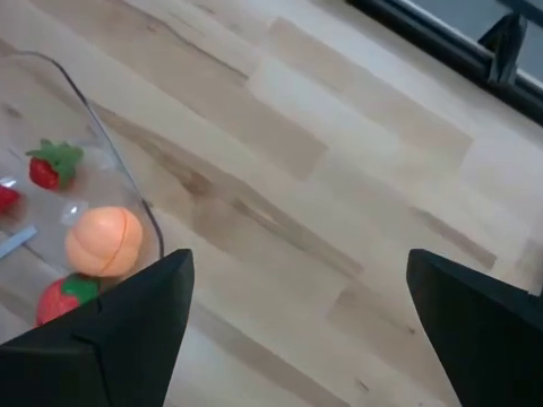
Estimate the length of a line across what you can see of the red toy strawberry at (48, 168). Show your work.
True size ≈ 3.6 cm
Edge pixels: (42, 187), (58, 143)
Size in the image = √((58 - 42)² + (187 - 143)²) = 47 px
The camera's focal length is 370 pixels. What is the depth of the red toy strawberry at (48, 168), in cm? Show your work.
Depth = focal length × true size / size in the image = 370 × 3.6 / 47 = 28.3 cm
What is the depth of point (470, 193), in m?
0.34
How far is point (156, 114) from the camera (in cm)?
33.0
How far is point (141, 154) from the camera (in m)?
0.32
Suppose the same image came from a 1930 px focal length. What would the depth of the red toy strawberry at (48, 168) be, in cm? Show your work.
Depth = focal length × true size / size in the image = 1930 × 3.6 / 47 = 147.8 cm
